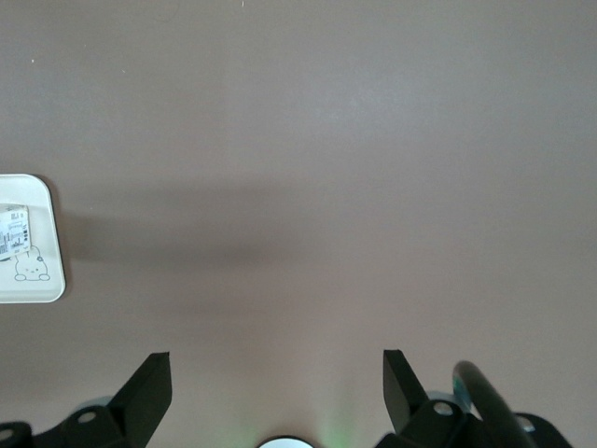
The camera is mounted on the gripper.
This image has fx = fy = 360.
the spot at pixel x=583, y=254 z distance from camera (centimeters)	61.1
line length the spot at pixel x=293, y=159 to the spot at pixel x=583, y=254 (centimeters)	52.0
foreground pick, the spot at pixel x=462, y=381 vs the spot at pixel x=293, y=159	spot at pixel x=462, y=381
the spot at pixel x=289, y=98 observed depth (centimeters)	55.2
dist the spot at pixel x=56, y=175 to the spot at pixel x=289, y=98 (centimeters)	39.4
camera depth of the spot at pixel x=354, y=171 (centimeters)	57.8
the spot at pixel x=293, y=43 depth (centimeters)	53.4
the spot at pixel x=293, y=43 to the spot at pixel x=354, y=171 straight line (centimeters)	21.2
